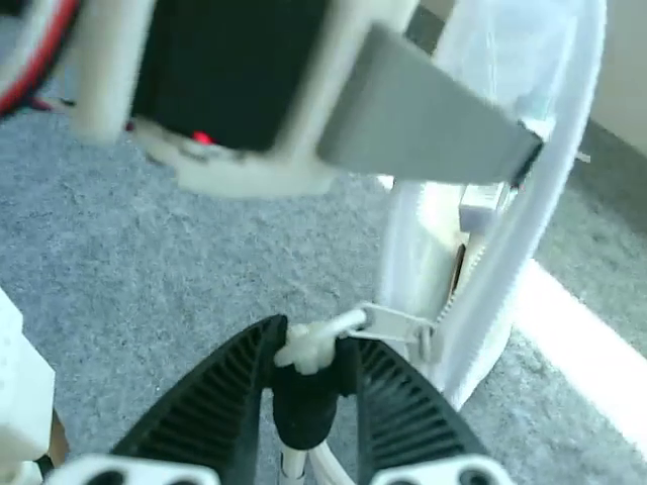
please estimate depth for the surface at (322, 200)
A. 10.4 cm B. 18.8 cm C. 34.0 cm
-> C.
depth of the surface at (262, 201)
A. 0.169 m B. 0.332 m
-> B.
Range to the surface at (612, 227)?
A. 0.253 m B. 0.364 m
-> B.
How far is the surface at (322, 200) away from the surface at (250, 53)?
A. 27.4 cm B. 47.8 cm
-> A.
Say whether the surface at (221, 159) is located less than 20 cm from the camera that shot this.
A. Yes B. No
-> A.
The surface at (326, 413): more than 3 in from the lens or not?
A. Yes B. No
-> A.
